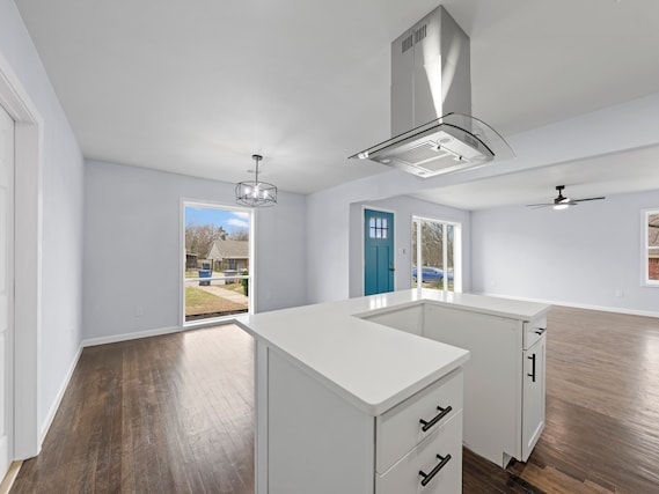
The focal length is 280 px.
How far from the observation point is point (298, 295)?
5723mm

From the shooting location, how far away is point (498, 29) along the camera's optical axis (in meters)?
1.53

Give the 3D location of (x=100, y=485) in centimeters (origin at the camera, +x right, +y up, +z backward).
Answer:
(-126, -131, -151)

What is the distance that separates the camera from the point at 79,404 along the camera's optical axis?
2271 millimetres

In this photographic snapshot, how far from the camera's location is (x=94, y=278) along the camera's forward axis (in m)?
3.68

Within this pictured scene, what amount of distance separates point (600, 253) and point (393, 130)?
6925 mm

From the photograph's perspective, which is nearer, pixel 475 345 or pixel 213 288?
pixel 475 345

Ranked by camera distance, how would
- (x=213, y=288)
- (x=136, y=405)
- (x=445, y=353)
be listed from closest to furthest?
1. (x=445, y=353)
2. (x=136, y=405)
3. (x=213, y=288)

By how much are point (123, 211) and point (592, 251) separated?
28.8 feet

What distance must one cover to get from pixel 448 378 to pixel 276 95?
7.23 ft

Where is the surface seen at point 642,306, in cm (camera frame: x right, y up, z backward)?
(603, -114, -554)

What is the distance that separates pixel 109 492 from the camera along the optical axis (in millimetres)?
1474

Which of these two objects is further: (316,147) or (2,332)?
(316,147)

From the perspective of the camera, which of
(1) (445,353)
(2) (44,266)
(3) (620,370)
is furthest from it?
(3) (620,370)

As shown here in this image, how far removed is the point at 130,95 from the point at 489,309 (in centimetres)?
305

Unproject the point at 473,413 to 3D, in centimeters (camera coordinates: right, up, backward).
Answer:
(94, -109, -185)

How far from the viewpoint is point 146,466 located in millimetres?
1648

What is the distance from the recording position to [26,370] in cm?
166

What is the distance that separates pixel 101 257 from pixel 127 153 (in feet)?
4.78

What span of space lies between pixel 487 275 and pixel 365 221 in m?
4.59

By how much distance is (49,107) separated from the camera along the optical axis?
6.55 ft

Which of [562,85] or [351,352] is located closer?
[351,352]

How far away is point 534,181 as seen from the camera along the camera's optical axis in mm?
4541
